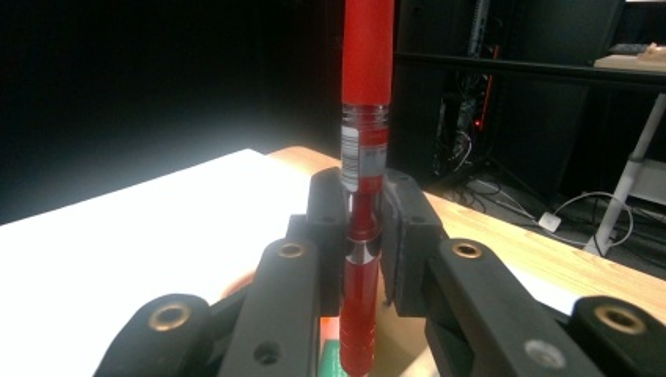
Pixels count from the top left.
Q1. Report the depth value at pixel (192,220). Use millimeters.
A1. 369

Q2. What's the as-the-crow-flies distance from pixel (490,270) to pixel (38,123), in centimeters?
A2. 82.1

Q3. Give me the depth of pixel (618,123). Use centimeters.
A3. 119.6

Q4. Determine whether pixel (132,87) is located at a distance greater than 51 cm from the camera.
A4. yes

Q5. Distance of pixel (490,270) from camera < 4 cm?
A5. no

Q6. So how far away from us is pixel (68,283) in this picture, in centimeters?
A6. 28.7

